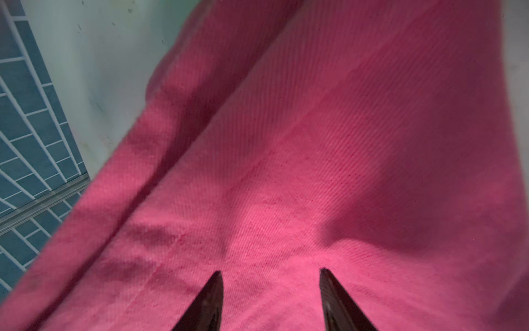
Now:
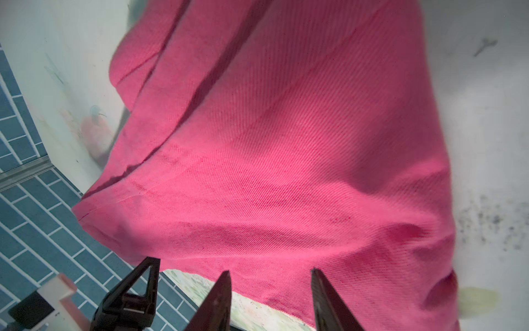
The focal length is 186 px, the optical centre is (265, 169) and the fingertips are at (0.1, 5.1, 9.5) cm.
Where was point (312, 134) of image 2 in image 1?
[344, 159]
